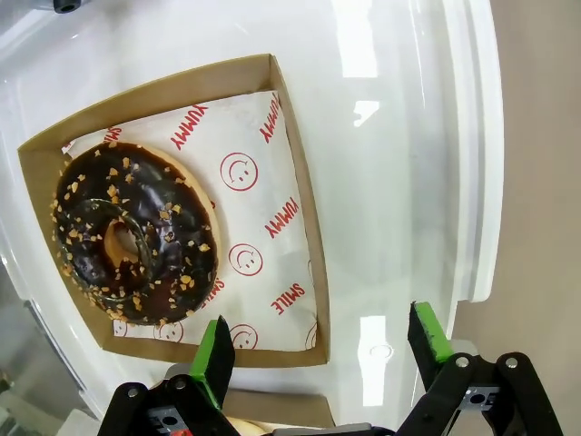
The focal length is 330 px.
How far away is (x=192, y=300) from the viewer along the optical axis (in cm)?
15.0

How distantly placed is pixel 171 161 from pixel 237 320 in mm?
92

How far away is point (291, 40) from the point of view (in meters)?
0.122

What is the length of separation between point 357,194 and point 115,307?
0.434 ft

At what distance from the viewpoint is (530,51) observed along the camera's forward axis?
117mm

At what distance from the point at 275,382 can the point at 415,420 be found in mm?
144

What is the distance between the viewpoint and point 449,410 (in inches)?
2.86

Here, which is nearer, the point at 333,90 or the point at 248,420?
the point at 333,90

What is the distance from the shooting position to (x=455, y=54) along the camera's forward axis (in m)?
0.120

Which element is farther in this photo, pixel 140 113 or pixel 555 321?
pixel 555 321

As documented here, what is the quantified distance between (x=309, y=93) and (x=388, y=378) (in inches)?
6.88

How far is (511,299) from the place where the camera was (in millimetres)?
169

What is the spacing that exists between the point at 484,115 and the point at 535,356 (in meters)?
0.196

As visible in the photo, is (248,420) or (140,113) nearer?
(140,113)

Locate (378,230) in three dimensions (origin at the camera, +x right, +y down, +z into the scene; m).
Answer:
(0.045, 0.002, 0.153)

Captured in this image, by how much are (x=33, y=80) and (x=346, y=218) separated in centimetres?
19.1

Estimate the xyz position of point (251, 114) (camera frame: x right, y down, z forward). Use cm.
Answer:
(-1.4, -4.8, 13.8)

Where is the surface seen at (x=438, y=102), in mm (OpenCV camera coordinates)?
(69, -55, 130)

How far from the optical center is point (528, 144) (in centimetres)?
13.5

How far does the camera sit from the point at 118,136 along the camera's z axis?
146 millimetres

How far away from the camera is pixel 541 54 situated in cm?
11.7
